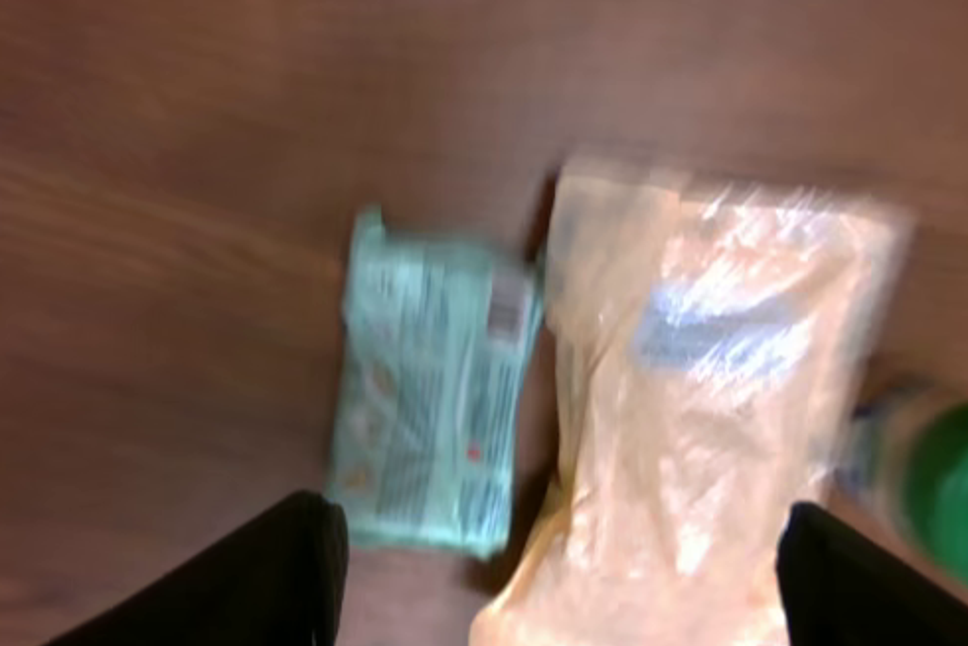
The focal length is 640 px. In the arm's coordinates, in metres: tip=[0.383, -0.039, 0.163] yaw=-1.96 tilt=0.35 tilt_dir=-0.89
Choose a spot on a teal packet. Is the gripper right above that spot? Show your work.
Teal packet: pixel (443, 307)
Going straight down, the gripper lands at: (486, 330)
Gap right in the image ~ -0.015 m
Gap up in the image ~ 0.009 m
Image right, in the arm's axes = (cos(yaw), sin(yaw)) = (cos(-1.96), sin(-1.96)) = (-0.379, -0.925)
Image up, in the arm's axes = (-sin(yaw), cos(yaw)) = (0.925, -0.379)
Move = gap right * image right + gap up * image up = -0.015 * (-0.379, -0.925) + 0.009 * (0.925, -0.379) = (0.014, 0.010) m
Target = tip + move = (0.383, -0.039) + (0.014, 0.010) = (0.397, -0.029) m
Length of the move = sqrt(0.014**2 + 0.010**2) = 0.017 m
Lined up (within 0.02 m)? 0.017 < 0.02, so yes
